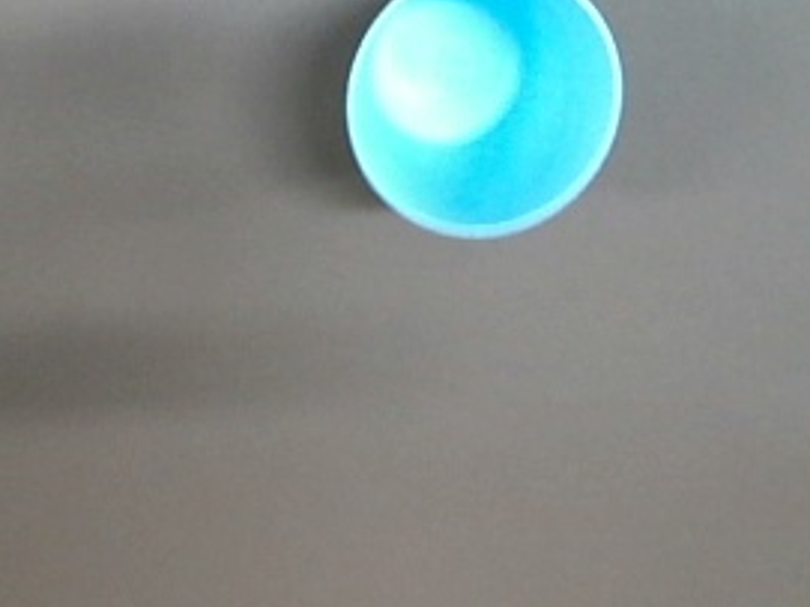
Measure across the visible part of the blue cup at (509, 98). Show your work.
Real size ≈ 8.6 cm
Opposite edges: (348, 98), (620, 98)
Size in pixels = 620 - 348 = 272 px
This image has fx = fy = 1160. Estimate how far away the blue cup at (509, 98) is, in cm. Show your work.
Depth = focal length * real size / size in pixels = 1160 * 8.6 / 272 = 36.7 cm
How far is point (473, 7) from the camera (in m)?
0.379
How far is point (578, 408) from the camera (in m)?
0.440
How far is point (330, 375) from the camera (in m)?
0.438
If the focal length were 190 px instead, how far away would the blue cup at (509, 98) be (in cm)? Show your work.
Depth = focal length * real size / size in pixels = 190 * 8.6 / 272 = 6.0 cm
